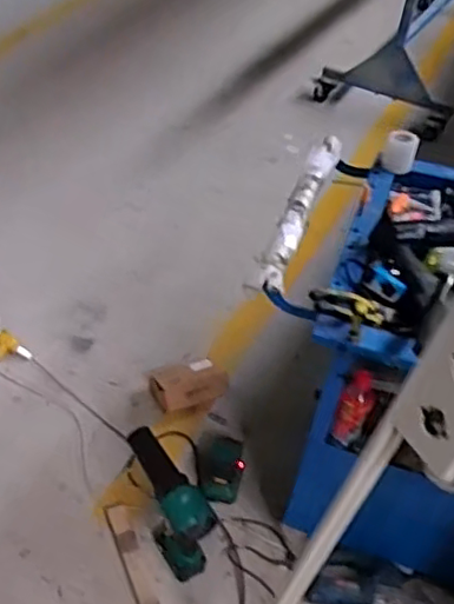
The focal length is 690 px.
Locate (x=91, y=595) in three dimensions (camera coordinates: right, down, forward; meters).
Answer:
(-0.315, 0.684, 1.545)

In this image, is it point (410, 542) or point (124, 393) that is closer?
point (410, 542)

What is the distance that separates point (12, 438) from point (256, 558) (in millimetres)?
752

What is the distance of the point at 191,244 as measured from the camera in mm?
2821

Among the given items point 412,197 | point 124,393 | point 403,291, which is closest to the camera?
point 403,291

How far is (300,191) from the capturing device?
134.2 cm

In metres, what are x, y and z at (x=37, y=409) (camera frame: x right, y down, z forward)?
(-0.549, 0.310, 1.960)

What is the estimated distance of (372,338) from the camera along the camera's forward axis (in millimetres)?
1118

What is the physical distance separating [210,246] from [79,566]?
1.58m

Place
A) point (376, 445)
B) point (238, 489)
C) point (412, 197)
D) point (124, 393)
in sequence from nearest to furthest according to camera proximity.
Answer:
point (376, 445), point (412, 197), point (238, 489), point (124, 393)

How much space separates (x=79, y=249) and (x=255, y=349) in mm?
817

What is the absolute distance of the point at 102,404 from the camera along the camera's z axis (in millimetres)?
1966

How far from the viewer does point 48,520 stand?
1.68 meters

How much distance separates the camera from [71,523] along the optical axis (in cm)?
167.5

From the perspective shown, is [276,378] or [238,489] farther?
[276,378]

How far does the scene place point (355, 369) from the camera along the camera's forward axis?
1.26 meters

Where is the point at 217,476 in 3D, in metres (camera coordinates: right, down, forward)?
(-0.025, 0.459, 1.794)

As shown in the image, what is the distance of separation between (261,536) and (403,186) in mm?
898

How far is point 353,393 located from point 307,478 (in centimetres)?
26.5

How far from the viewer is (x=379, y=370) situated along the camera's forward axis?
48.97 inches

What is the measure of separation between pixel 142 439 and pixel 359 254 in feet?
2.02

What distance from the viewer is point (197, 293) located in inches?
111.29
